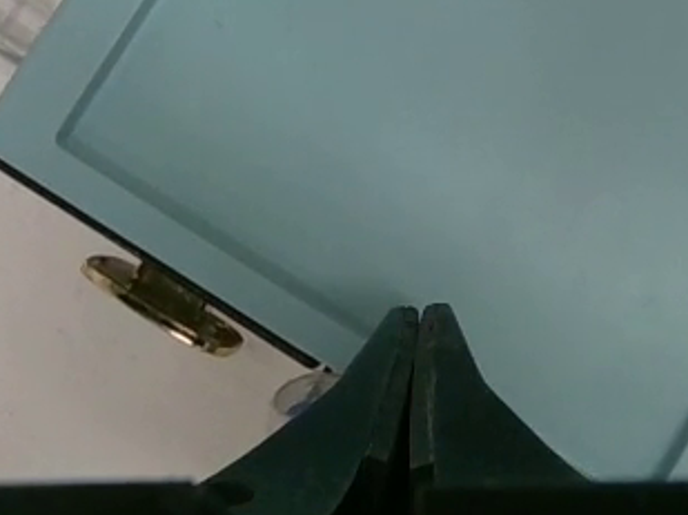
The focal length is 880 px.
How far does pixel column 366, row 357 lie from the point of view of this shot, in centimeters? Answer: Its depth is about 11.7 cm.
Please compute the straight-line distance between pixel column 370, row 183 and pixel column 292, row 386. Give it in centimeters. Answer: Straight line: 15.9 cm.
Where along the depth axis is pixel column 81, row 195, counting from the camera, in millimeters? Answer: 175 mm.
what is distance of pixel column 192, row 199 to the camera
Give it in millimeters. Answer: Estimated at 173 mm.
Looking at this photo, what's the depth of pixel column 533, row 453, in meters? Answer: I'd say 0.084 m.
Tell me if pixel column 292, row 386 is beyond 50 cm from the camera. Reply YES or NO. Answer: NO
